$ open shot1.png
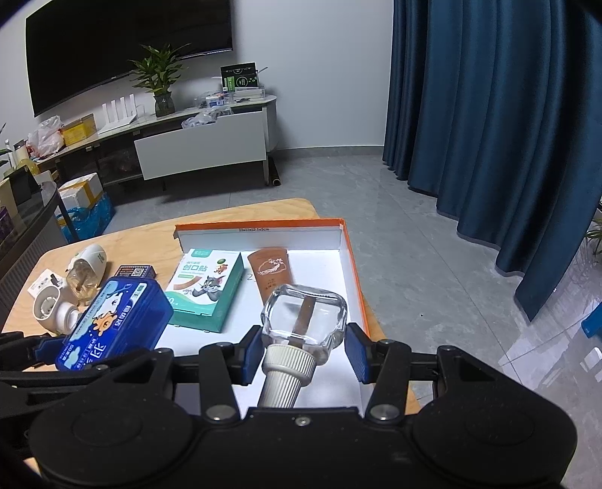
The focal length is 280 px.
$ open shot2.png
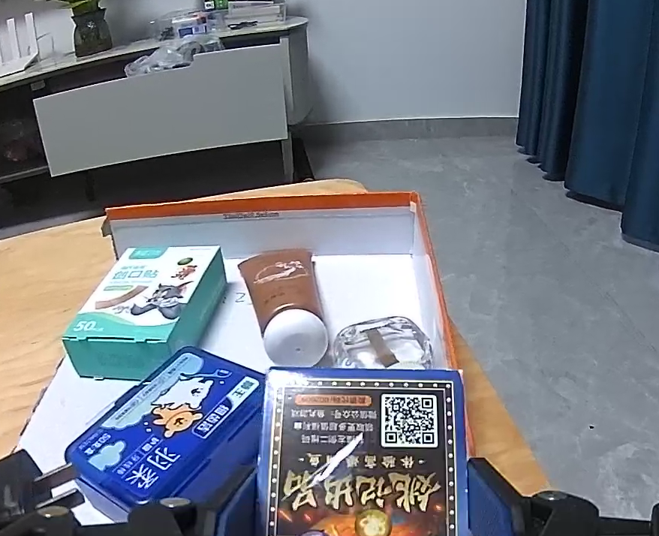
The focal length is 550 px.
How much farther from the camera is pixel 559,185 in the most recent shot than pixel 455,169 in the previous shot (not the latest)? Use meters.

0.448 m

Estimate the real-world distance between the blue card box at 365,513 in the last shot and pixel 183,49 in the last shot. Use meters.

1.273 m

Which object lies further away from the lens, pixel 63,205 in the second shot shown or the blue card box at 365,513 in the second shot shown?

Pixel 63,205 in the second shot shown

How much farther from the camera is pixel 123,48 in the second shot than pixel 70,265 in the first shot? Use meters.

0.982 m

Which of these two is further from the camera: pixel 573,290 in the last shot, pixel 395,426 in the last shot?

Pixel 573,290 in the last shot

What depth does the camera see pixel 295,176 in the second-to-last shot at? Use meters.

1.457 m

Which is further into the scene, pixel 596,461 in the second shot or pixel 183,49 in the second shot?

Pixel 183,49 in the second shot

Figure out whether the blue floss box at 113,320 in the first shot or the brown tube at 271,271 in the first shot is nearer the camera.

The blue floss box

